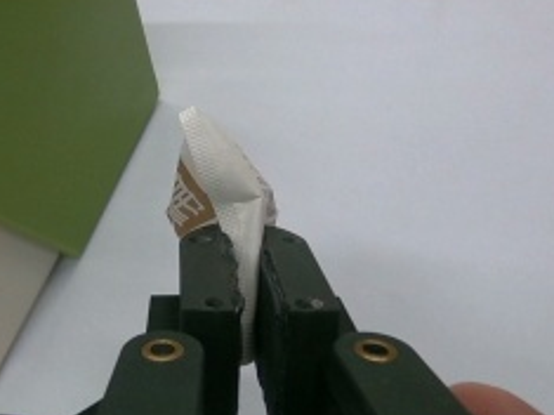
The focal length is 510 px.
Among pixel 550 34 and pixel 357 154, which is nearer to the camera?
pixel 357 154

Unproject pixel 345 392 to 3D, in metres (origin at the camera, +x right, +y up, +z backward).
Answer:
(0.009, -0.024, -0.067)

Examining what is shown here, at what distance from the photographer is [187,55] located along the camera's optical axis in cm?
32.3

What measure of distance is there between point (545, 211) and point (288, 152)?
0.110 meters

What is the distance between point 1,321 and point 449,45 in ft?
0.889

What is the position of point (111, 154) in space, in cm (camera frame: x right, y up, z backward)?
(-7.8, 2.5, -23.7)

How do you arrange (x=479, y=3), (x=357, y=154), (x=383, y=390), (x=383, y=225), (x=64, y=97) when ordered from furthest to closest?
(x=479, y=3) > (x=357, y=154) > (x=383, y=225) > (x=64, y=97) > (x=383, y=390)

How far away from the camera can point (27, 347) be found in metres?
0.189

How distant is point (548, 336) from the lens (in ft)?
0.614

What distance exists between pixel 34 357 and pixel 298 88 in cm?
19.4

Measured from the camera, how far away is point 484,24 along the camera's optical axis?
32.0 cm

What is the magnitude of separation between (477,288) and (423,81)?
13.0 centimetres

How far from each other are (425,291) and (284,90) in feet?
0.462

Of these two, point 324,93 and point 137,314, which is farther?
point 324,93

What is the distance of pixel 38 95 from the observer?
0.177 m

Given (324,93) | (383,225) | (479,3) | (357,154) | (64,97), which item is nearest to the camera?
(64,97)

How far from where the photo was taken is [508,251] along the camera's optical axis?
0.694 ft

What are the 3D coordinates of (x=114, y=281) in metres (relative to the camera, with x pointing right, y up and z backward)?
(-0.069, -0.031, -0.209)

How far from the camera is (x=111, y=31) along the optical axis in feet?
0.749

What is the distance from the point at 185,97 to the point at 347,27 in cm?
11.2

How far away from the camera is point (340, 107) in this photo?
27.7 centimetres

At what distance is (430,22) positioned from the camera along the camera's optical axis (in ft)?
1.070

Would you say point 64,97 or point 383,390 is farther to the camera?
point 64,97
